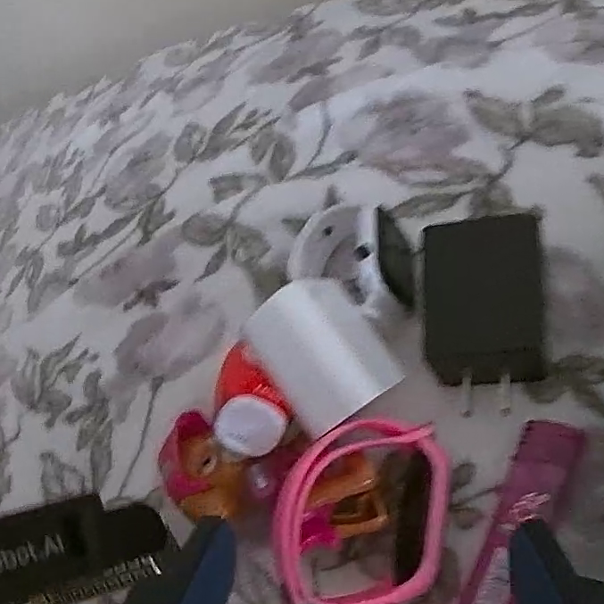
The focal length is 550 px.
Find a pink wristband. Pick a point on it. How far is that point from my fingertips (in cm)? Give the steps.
Where the fingertips would meet: at (370, 532), depth ≈ 12.9 cm
Pink wristband: at (374, 603), depth ≈ 15.2 cm
Ahead = object depth − fingertip depth = 15.2 − 12.9 = 2.3 cm
Right of the fingertips ≈ 0.1 cm
Down from the fingertips ≈ 2.9 cm
Straight-line distance = √(ahead² + right² + down²) = √(2.3² + 0.1² + 2.9²) = 3.7 cm
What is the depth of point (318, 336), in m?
0.156
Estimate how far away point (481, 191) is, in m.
0.227
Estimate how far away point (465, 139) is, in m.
0.245
